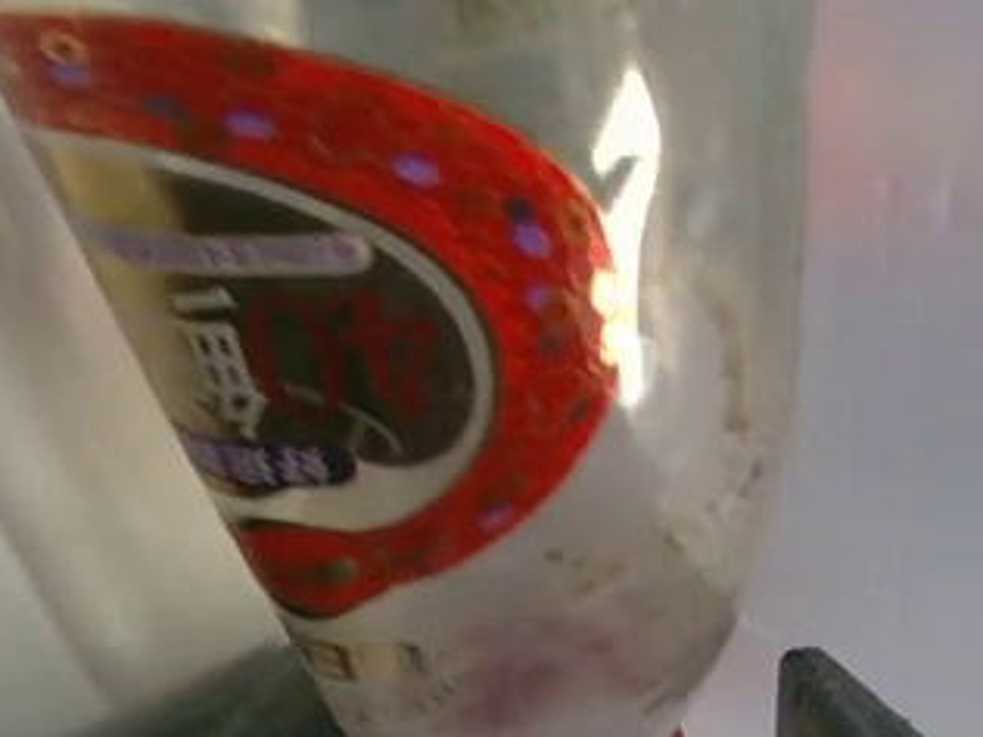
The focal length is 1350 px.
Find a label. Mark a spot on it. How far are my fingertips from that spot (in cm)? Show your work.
Where the fingertips would meet: at (559, 667), depth ≈ 14.9 cm
Label: at (353, 262), depth ≈ 7.2 cm
Forward = object depth − fingertip depth = 7.2 − 14.9 = -7.7 cm
Right of the fingertips ≈ -0.8 cm
Down from the fingertips ≈ -3.0 cm
Total distance = √(forward² + right² + down²) = √((-7.7)² + (-0.8)² + (-3.0)²) = 8.3 cm
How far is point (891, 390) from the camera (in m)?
0.14
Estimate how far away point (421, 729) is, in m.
0.10
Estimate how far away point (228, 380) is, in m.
0.07
